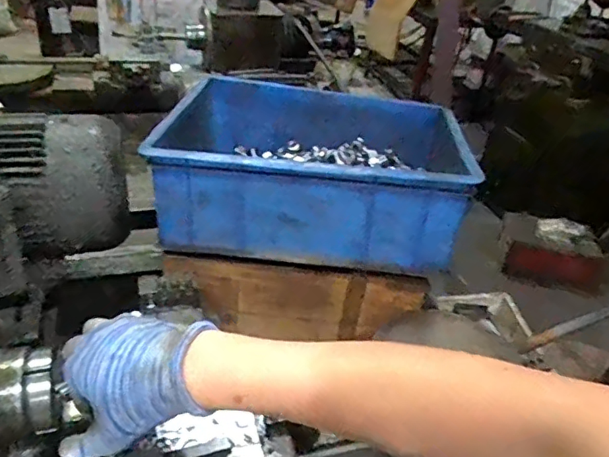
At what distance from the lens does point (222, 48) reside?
1.331 m

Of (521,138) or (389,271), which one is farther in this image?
(521,138)

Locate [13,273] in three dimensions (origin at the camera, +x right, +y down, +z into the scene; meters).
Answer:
(-0.345, 0.054, 0.622)

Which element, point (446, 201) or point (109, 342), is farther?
point (446, 201)

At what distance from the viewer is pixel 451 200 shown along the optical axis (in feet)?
2.013

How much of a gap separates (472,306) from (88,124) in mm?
651

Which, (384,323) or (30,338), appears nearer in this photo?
(30,338)

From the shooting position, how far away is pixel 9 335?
0.646 m

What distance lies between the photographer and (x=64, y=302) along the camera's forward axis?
4.344 ft

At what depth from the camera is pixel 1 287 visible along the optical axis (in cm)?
62.0

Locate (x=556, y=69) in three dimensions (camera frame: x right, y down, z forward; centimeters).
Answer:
(113.4, -71.6, 235.5)

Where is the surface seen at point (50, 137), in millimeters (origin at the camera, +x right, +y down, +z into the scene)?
(-323, -116, 668)

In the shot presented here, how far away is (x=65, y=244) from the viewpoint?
2.259 feet

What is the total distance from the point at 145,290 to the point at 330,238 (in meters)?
0.230

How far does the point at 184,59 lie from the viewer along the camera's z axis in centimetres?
137.7

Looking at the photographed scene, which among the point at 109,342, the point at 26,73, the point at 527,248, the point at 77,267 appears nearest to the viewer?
the point at 109,342

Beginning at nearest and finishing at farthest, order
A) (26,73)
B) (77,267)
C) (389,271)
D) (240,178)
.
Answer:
(240,178)
(389,271)
(77,267)
(26,73)

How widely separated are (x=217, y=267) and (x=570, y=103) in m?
1.961

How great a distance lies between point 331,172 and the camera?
1.968 feet

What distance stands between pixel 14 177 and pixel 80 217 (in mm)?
89

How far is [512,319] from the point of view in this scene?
0.833 metres

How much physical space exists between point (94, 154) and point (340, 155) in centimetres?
33.0

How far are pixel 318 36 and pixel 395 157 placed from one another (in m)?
0.744
